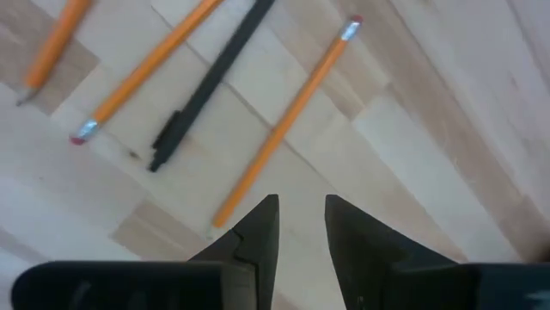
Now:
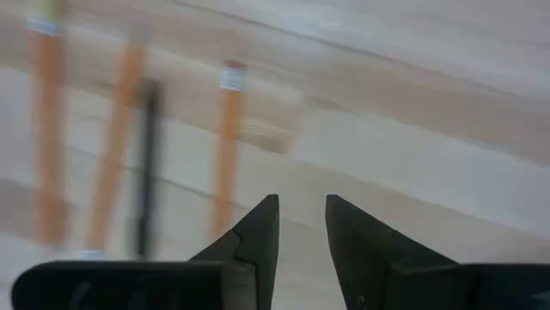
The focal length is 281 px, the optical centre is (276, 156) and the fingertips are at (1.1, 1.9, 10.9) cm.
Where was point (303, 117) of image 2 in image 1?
[378, 98]
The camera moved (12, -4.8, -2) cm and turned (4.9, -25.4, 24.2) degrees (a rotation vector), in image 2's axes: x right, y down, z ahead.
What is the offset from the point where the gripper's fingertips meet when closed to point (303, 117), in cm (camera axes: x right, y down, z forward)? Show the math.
Match in image 1: (378, 98)
Lens distortion: small
Without the rotation = (378, 98) rotated by (-4.9, 25.4, -24.2) degrees = (507, 32)
Shift in x = 507 − 303 = 204 px
Pixels from centre = 507 − 276 = 231 px
Depth = (focal length × move right − pixels from centre × move ahead) ÷ shift = (281 × 12 − 231 × (-2)) ÷ 204 = (3372 − (-462)) ÷ 204 = 3834 ÷ 204 = 18.8 cm
Right of the camera = (x − centre x) × depth ÷ focal length = (303 − 276) × 18.8 ÷ 281 = 1.8 cm
Down from the camera = (y − centre y) × depth ÷ focal length = (117 − 156) × 18.8 ÷ 281 = -2.6 cm
From the fingertips = (right, down, depth) − fingertips = (1.8, -2.6, 18.8) − (1.1, 1.9, 10.9) = (0.7, -4.5, 7.9) cm
Between the fingers? no
